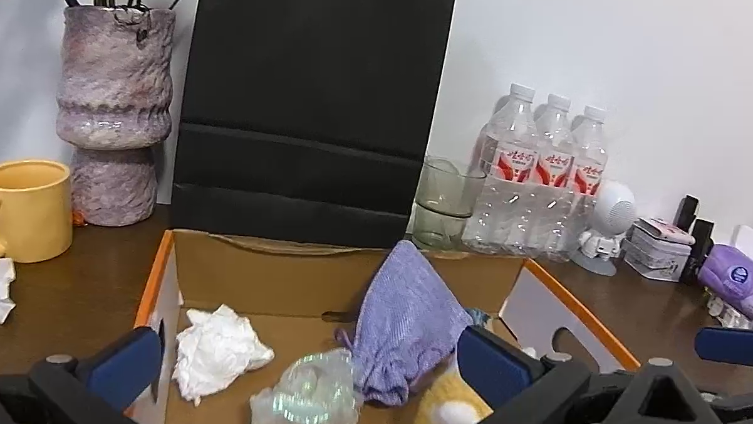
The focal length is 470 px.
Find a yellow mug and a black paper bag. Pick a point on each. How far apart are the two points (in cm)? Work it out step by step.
Yellow mug: pixel (24, 212), depth: about 37.5 cm
Black paper bag: pixel (312, 96), depth: about 45.6 cm
Gap in the image plane: about 29.0 cm
Depth gap = 45.6 - 37.5 = 8.1 cm
Distance = sqrt(gap in the image plane^2 + depth gap^2) = sqrt(29.0^2 + 8.1^2) = 30.1 cm
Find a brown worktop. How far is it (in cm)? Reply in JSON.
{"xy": [74, 291], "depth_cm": 37.3}
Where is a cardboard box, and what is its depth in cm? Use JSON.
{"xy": [250, 263], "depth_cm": 37.3}
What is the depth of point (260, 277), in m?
0.379
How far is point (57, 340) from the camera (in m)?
0.310
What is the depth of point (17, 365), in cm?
27.4
